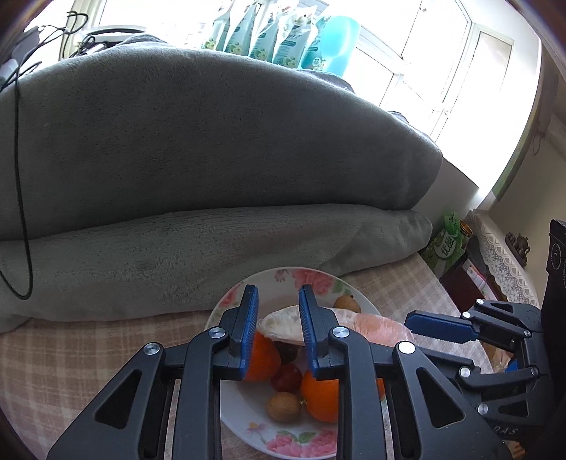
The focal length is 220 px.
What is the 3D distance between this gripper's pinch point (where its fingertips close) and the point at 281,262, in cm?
8.4

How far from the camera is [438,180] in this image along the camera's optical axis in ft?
1.173

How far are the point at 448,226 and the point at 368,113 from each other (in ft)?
1.956

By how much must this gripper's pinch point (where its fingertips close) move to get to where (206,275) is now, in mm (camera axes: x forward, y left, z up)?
(42, 60, 1)

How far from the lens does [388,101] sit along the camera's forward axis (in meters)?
1.048

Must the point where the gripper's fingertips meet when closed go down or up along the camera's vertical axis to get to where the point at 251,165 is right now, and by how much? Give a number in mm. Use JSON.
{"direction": "up", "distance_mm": 91}

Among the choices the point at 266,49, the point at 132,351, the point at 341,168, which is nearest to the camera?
the point at 132,351

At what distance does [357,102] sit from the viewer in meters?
0.165

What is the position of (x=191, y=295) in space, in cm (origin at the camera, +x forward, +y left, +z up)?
(16.7, 7.3, -5.0)

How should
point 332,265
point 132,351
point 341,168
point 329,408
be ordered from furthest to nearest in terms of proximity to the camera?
point 332,265, point 341,168, point 132,351, point 329,408

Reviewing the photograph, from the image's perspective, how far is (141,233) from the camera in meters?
0.141

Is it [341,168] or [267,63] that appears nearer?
[267,63]

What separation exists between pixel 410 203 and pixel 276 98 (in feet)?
1.035

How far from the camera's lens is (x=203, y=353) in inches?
2.62

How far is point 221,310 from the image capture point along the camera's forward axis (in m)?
0.161

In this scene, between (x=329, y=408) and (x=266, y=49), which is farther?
(x=266, y=49)

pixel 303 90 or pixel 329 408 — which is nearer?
pixel 329 408

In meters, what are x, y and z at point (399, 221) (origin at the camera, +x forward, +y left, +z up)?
(0.310, -0.192, 0.022)

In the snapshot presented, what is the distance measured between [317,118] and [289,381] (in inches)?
8.25

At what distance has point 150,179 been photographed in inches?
5.38

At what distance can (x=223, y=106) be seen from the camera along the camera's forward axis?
0.409 feet

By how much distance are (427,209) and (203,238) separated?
49.7 cm

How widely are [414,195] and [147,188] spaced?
388 millimetres

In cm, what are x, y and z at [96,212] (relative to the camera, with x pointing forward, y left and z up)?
(12.7, 14.5, 1.8)

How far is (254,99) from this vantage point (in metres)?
0.130

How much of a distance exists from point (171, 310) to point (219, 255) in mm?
66

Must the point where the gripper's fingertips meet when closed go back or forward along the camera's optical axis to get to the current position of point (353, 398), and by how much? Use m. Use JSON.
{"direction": "back", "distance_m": 0.083}
